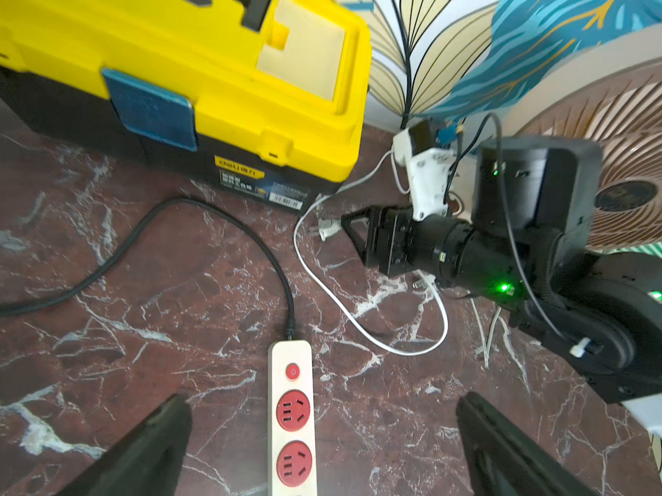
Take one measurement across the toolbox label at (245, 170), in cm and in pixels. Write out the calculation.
Real size ~ 5.4 cm
Opposite edges: (215, 161), (264, 176)
Size in pixels = sqrt((264 - 215)**2 + (176 - 161)**2) = 51 px
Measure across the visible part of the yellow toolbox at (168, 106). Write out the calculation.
Real size ~ 34.9 cm
Opposite edges: (8, 106), (365, 106)
Size in pixels = 365 - 8 = 357 px
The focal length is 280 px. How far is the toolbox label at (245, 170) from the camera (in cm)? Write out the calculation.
Depth = focal length * real size / size in pixels = 280 * 5.4 / 51 = 29.6 cm
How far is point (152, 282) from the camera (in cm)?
31.4
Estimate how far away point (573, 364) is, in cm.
18.2
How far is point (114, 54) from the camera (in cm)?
20.4
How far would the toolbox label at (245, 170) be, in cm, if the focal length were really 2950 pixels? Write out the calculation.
Depth = focal length * real size / size in pixels = 2950 * 5.4 / 51 = 312.4 cm
